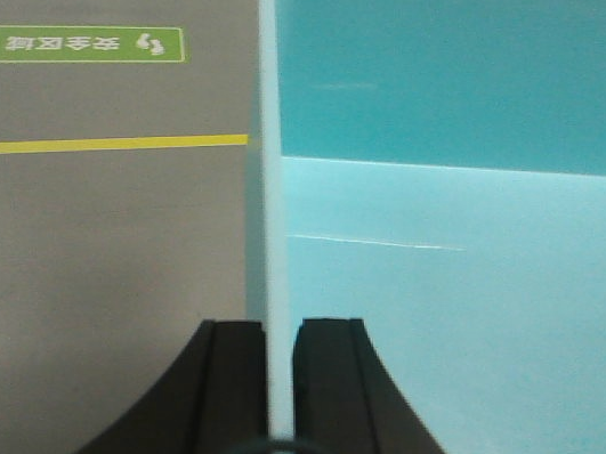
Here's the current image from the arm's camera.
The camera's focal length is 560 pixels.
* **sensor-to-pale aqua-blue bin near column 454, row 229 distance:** 263 mm
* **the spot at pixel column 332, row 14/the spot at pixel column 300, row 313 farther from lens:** the spot at pixel column 300, row 313
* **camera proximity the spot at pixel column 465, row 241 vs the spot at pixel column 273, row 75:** the spot at pixel column 273, row 75
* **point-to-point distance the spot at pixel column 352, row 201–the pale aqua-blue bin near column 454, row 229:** 48 mm
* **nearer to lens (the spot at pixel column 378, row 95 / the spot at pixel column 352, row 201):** the spot at pixel column 378, row 95
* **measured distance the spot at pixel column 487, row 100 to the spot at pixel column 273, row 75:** 138 mm
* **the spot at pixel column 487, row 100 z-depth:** 238 mm
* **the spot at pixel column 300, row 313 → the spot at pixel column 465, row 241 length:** 88 mm
